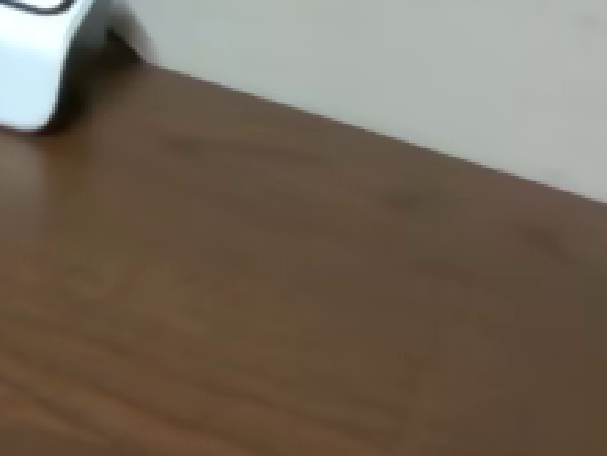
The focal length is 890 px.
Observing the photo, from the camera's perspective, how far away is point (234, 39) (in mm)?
609

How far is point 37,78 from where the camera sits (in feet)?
1.581

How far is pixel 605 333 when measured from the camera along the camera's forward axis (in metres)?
0.470

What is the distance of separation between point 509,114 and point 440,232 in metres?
0.125

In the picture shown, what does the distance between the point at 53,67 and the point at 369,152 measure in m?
0.213

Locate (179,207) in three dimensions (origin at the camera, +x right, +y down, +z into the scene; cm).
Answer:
(-6.5, -1.1, 47.6)

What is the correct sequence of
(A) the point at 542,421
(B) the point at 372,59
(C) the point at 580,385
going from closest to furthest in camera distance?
(A) the point at 542,421, (C) the point at 580,385, (B) the point at 372,59

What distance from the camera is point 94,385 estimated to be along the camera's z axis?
348 mm

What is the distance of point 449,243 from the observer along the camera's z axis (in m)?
0.514

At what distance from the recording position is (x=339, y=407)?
0.371 m

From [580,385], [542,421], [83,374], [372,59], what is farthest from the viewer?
[372,59]

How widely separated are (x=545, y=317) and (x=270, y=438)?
189 millimetres

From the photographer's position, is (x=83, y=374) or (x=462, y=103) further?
(x=462, y=103)

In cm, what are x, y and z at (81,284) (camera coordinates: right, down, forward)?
(-9.9, 2.5, 40.0)

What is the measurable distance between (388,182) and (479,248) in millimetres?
77

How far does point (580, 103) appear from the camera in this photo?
1.920 ft

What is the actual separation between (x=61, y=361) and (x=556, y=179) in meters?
0.384

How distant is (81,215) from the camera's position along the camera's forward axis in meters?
0.445

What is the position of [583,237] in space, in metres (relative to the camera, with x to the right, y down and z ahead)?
(0.177, 0.006, 0.559)

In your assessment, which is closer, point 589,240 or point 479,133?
point 589,240

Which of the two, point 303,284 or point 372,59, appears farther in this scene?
point 372,59

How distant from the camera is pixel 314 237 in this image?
481 mm
